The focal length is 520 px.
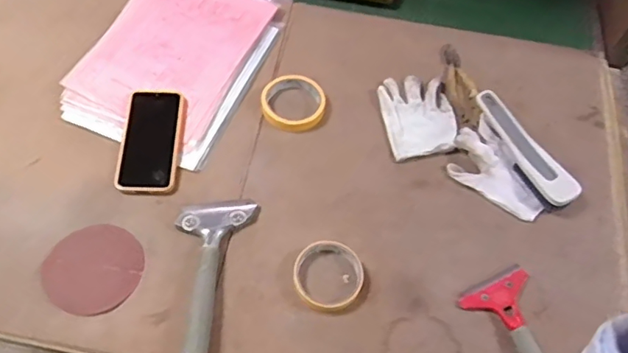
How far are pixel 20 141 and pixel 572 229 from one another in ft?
2.55

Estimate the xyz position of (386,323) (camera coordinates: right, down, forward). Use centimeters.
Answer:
(8.9, 18.0, 64.5)

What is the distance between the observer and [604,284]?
0.67 meters

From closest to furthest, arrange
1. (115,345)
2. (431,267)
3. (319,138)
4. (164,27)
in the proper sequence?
(115,345), (431,267), (319,138), (164,27)

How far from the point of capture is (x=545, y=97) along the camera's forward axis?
832mm

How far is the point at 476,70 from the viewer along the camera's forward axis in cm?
84.2

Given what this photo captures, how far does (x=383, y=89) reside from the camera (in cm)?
81.0

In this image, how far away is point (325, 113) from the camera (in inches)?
30.86

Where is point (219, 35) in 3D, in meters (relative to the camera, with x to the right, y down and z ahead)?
(-0.153, -0.229, 0.853)

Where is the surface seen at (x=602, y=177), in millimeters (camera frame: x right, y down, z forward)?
(424, 1, 776)

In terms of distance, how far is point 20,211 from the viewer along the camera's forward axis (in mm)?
697

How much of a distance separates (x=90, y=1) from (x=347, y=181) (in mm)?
535

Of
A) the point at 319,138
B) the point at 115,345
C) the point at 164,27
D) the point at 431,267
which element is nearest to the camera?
the point at 115,345

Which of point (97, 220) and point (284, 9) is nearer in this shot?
point (97, 220)

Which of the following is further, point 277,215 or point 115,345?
point 277,215

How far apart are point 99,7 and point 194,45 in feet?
0.62

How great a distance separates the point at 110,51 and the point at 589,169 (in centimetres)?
75.4

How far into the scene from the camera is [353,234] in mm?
707

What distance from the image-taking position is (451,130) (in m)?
0.78

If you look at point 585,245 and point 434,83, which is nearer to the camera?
point 585,245

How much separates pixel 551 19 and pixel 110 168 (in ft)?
3.25

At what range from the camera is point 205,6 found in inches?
34.64

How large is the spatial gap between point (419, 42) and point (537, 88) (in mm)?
199
